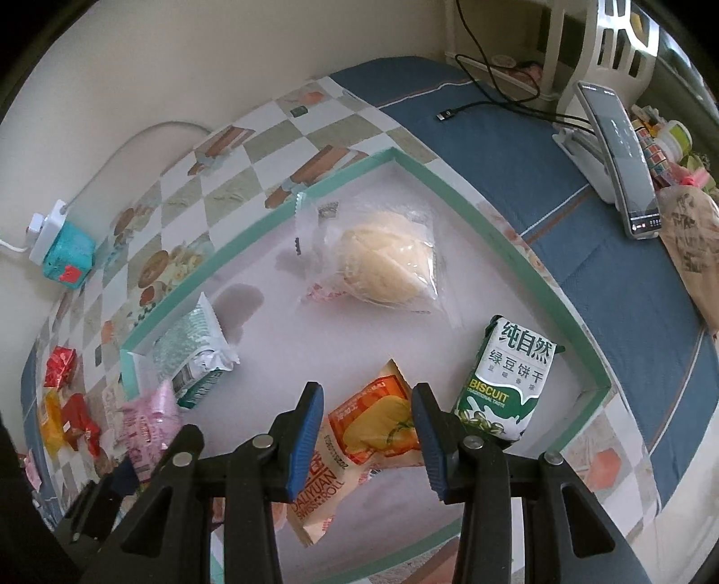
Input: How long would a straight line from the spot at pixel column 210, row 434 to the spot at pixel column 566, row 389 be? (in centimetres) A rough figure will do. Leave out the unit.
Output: 24
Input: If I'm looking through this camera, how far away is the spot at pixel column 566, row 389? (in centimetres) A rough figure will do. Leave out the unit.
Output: 14
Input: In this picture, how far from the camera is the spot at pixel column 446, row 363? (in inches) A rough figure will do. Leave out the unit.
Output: 6
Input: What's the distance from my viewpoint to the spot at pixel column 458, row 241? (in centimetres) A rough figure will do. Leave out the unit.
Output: 18
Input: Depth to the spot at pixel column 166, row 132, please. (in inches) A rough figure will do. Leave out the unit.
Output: 10
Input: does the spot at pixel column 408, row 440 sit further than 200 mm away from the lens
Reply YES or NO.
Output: NO
